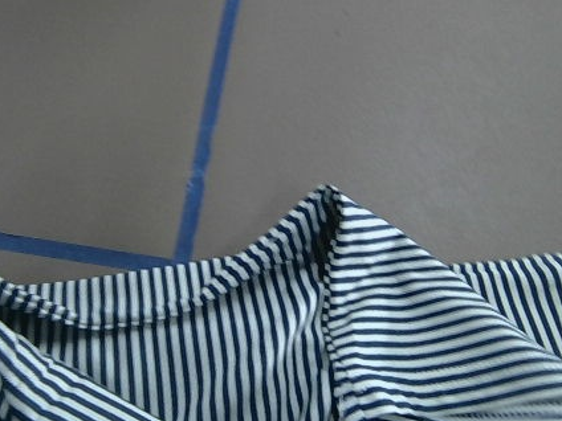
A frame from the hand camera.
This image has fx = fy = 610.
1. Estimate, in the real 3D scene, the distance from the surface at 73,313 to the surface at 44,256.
4.5 cm
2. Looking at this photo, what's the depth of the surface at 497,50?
41.6 cm
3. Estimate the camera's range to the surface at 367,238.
31.4 cm
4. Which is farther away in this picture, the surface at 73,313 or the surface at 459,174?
the surface at 459,174
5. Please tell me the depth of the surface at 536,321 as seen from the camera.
32.0 cm
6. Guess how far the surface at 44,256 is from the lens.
31.5 cm
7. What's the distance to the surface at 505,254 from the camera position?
34.3 cm
